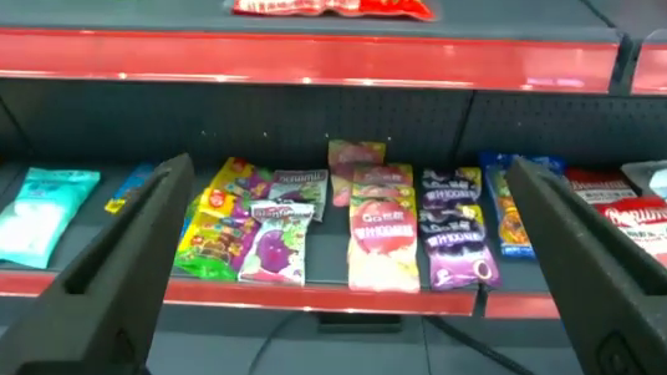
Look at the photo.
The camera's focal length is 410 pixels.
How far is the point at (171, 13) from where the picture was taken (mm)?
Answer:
The z-distance from the camera to the point at (171, 13) is 366 mm.
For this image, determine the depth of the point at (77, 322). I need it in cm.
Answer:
The distance from the camera to the point at (77, 322) is 7 cm.
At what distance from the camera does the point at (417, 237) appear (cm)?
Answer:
The depth of the point at (417, 237) is 70 cm.
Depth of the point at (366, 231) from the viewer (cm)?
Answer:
The z-distance from the camera to the point at (366, 231) is 68 cm.
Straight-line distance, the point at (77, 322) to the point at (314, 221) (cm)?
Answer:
The point at (314, 221) lies at a distance from the point at (77, 322) of about 66 cm.
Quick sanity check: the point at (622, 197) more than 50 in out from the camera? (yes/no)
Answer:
no
